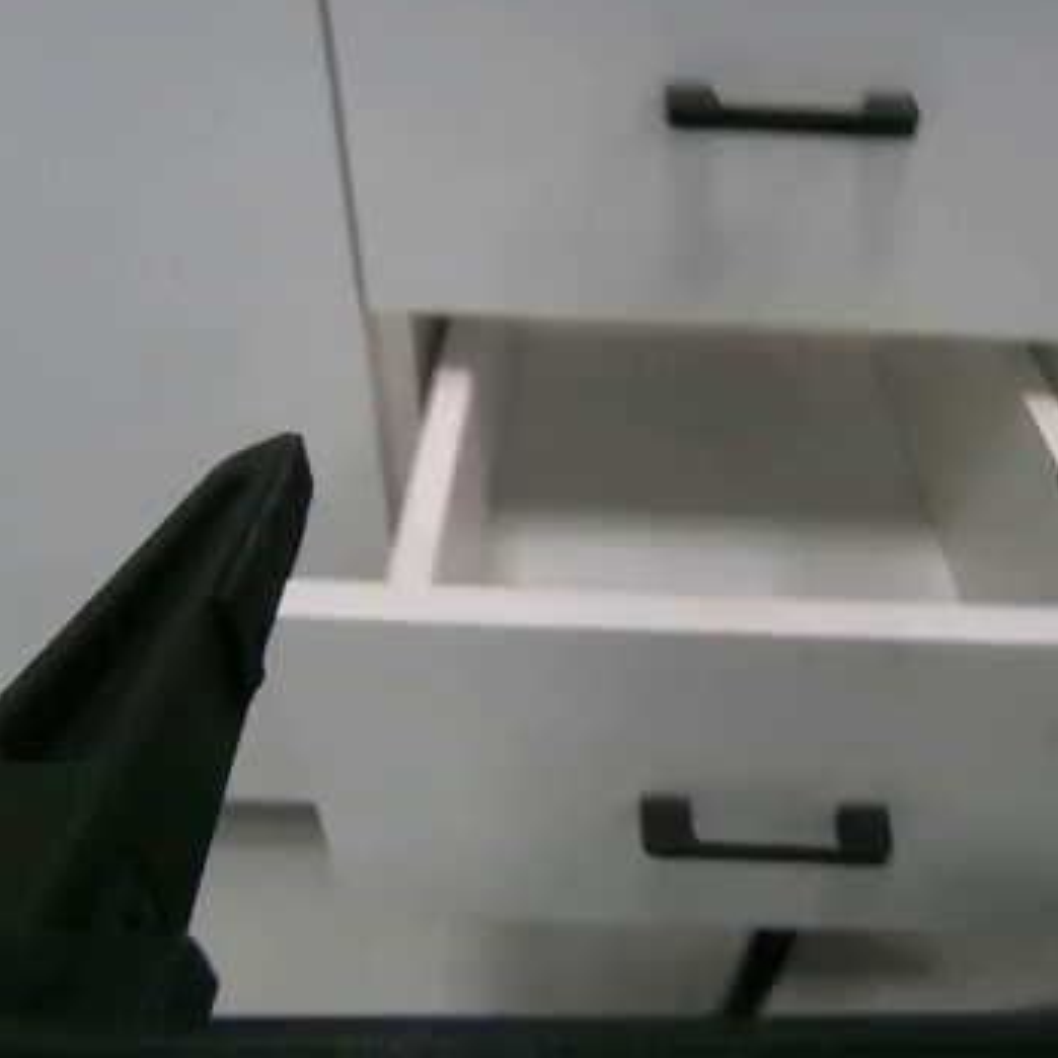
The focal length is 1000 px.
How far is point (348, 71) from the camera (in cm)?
38.3
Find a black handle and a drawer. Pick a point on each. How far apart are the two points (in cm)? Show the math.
Black handle: at (886, 117), depth ≈ 39.4 cm
Drawer: at (548, 208), depth ≈ 42.3 cm
Offset in the image plane ≈ 13.8 cm
Depth offset = 42.3 - 39.4 = 2.9 cm
Distance = √(offset in the image plane² + depth offset²) = √(13.8² + 2.9²) = 14.1 cm
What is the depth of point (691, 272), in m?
0.45
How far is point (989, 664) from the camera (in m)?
0.33
